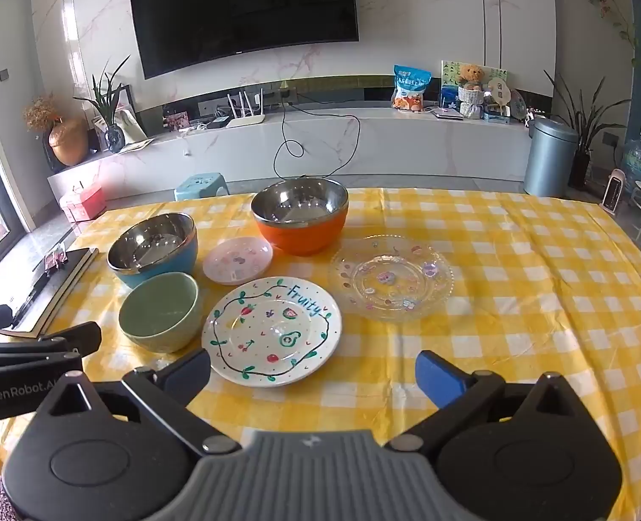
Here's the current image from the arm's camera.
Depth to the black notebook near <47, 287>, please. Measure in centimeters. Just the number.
37.8
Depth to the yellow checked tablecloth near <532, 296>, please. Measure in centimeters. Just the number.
32.2
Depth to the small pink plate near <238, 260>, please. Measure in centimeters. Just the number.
41.7
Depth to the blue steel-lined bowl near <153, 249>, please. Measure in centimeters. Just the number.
38.9
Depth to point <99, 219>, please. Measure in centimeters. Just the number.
59.8
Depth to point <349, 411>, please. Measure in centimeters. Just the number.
24.6
